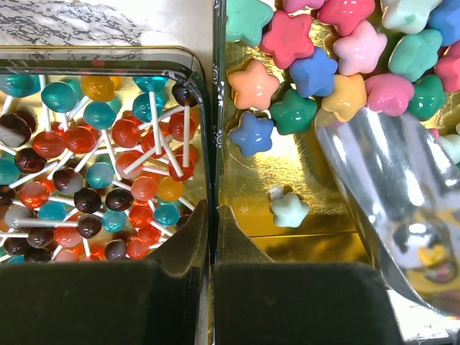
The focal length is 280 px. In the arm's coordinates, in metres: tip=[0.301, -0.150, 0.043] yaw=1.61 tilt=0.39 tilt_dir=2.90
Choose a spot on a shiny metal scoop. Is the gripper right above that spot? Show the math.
Shiny metal scoop: pixel (398, 180)
Spot straight below the gripper: (216, 188)
Error right in the image ≈ 0.091 m
Error up in the image ≈ 0.017 m
Image right, in the arm's axes = (cos(yaw), sin(yaw)) = (cos(1.61), sin(1.61)) = (-0.039, 0.999)
Image up, in the arm's axes = (-sin(yaw), cos(yaw)) = (-0.999, -0.039)
Move = error right × image right + error up × image up = 0.091 × (-0.039, 0.999) + 0.017 × (-0.999, -0.039) = (-0.021, 0.090) m
Target = tip + move = (0.301, -0.150) + (-0.021, 0.090) = (0.280, -0.060) m
Distance to move = √((-0.021)² + 0.090²) = 0.092 m
Lined up (within 0.02 m)? 0.092 ≥ 0.02, so no
